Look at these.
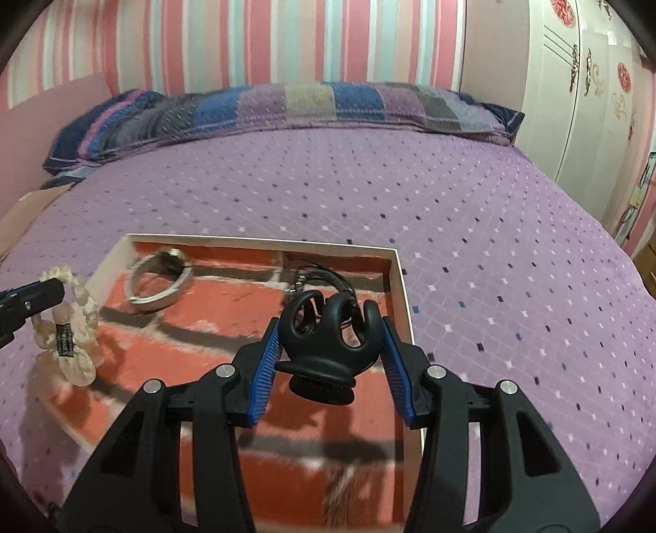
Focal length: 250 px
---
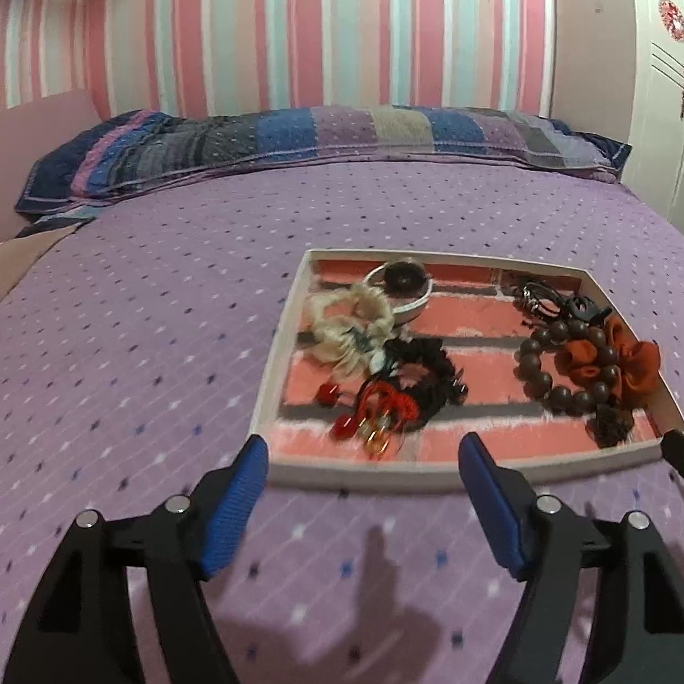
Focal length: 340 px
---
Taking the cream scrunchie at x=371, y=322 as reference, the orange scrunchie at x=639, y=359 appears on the right side in the photo.
